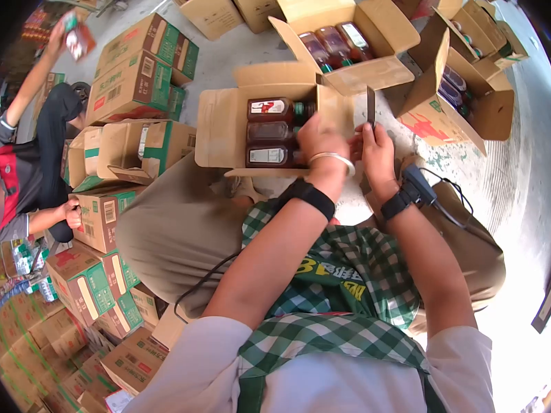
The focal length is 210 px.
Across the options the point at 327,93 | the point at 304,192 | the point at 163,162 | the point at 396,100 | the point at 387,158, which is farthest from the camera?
the point at 396,100

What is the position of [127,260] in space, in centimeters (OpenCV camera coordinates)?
(-28.3, 9.7, 32.3)

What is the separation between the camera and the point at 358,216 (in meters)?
0.694

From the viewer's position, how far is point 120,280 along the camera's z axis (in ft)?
1.978

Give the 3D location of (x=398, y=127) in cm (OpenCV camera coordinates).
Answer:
(42.9, -28.8, 61.7)

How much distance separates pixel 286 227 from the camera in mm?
252

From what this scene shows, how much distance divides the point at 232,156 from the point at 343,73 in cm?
28.7

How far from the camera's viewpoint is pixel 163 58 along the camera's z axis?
0.515 meters

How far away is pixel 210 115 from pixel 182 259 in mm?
289

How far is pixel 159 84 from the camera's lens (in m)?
0.529

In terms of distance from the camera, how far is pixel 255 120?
477 mm

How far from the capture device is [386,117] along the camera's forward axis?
61.9cm

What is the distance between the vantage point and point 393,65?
0.317 m

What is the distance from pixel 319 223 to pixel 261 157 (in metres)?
0.259

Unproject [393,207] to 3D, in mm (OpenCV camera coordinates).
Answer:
(180, 0, 288)

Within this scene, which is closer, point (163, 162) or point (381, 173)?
point (381, 173)

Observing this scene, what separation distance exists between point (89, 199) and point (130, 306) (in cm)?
55.9

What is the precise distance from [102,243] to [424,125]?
42.89 inches

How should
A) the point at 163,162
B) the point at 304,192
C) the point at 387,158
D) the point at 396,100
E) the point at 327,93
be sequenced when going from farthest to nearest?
the point at 396,100
the point at 163,162
the point at 327,93
the point at 387,158
the point at 304,192

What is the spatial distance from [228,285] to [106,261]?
0.616 meters

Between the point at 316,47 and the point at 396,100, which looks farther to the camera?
the point at 396,100

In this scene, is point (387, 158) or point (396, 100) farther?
point (396, 100)

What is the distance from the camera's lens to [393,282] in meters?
0.306
